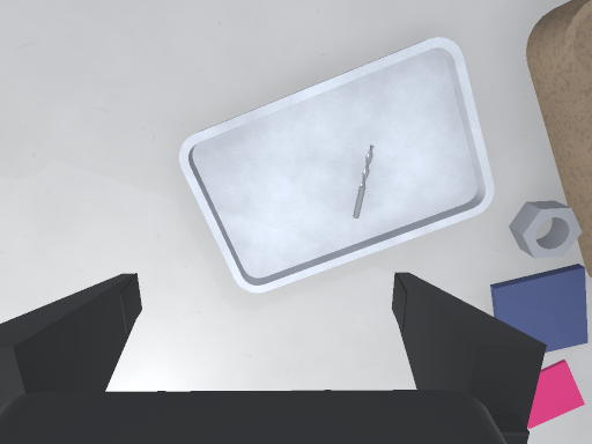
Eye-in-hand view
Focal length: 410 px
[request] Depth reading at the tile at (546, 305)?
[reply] 339 mm
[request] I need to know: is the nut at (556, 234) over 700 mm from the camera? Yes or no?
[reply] no
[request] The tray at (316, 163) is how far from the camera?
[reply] 302 mm
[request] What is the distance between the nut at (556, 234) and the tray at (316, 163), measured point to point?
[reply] 194 mm
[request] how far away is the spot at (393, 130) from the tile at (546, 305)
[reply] 196 mm
